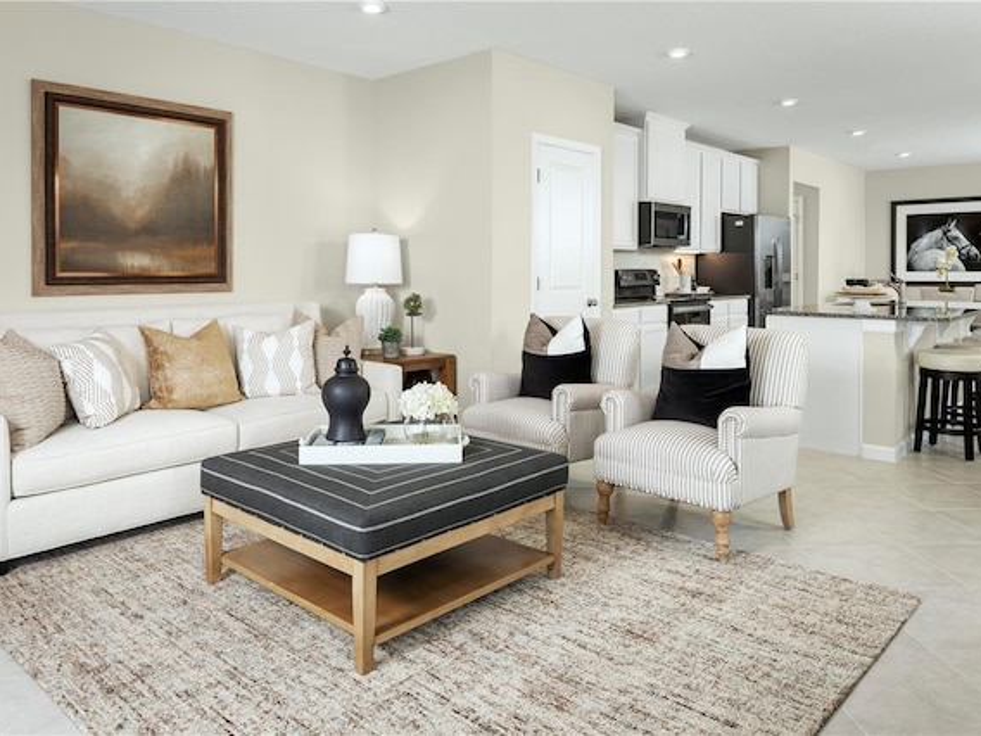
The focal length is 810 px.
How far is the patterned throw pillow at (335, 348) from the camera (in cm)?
452.3
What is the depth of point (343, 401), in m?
2.889
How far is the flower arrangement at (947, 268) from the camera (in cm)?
600.0
